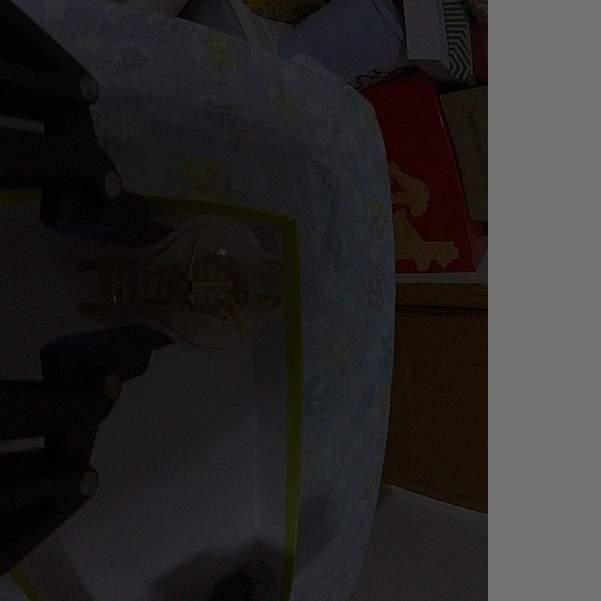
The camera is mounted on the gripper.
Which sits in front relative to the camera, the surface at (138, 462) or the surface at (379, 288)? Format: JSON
{"value": "surface at (138, 462)"}
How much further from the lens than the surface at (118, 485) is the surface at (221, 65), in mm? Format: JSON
{"value_mm": 22}
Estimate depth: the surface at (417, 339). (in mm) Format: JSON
{"value_mm": 823}
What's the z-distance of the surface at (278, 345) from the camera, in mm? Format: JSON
{"value_mm": 161}
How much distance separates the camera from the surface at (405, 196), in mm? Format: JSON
{"value_mm": 567}
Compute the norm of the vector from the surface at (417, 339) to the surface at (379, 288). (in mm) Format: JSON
{"value_mm": 697}
